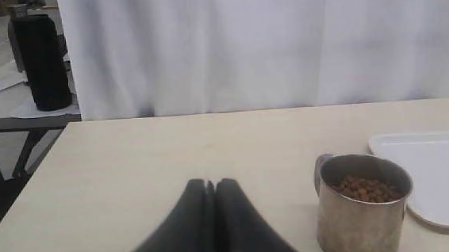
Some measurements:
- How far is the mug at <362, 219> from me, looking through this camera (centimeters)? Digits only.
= 33.8
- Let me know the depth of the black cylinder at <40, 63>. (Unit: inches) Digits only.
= 29.3
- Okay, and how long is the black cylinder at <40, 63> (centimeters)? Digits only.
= 18.5
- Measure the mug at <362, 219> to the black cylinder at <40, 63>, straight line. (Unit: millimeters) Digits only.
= 642
